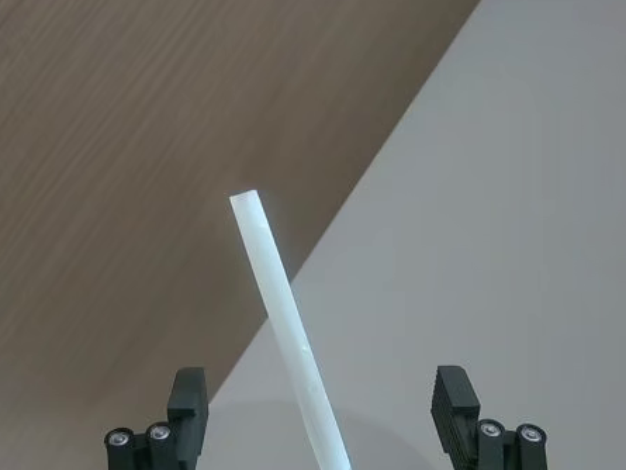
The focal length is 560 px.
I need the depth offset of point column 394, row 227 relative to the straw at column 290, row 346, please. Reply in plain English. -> Relative to the camera, point column 394, row 227 is deeper than the straw at column 290, row 346 by 600 mm.
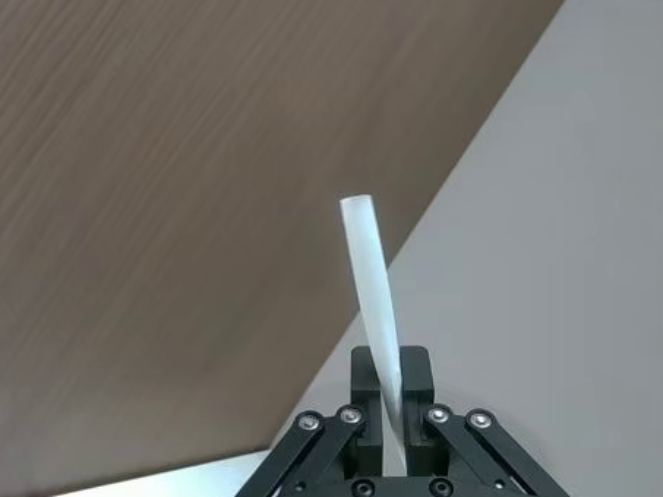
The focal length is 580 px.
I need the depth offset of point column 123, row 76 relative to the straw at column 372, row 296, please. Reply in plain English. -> Relative to the camera, point column 123, row 76 is deeper than the straw at column 372, row 296 by 165 mm.
